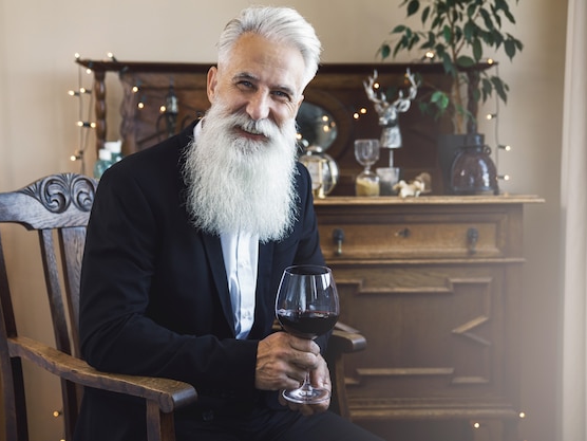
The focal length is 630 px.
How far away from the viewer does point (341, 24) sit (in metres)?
2.96

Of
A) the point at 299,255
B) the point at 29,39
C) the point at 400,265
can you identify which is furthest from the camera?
the point at 29,39

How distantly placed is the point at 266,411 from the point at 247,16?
100 centimetres

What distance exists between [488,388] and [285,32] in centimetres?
168

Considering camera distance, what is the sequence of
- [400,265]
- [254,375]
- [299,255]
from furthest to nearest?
[400,265] > [299,255] > [254,375]

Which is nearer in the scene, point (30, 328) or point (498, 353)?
point (498, 353)

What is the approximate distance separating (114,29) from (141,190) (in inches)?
67.6

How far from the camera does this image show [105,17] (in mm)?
2935

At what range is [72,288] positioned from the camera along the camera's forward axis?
6.23 feet

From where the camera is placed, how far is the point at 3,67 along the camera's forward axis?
293cm

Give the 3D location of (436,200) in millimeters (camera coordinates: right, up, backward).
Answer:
(543, 76, -2408)

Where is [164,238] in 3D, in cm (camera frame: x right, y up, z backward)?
(-31, -4, -153)

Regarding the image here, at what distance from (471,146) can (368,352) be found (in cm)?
94

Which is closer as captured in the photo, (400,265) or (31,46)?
(400,265)

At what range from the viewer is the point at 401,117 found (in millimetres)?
2931

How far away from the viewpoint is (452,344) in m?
2.49

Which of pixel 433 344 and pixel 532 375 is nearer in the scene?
pixel 433 344

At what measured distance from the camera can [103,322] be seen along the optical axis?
1.37 m

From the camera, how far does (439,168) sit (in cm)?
288

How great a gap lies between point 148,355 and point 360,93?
189cm

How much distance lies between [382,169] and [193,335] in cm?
145

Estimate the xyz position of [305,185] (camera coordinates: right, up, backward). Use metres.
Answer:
(0.04, 0.11, -1.94)

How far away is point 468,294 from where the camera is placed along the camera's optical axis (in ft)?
8.15
